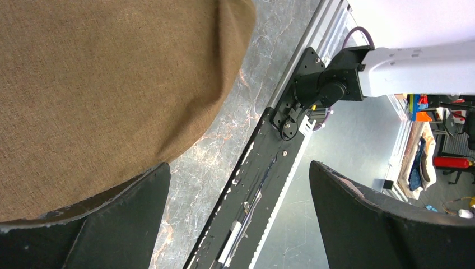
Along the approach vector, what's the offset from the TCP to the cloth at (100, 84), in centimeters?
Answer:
About 15.3 centimeters.
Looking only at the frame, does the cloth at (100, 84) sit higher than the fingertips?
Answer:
Yes.
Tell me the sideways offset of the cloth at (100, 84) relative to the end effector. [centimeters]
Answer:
Should be 16.8 centimeters to the left.
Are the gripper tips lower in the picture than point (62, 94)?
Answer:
Yes.
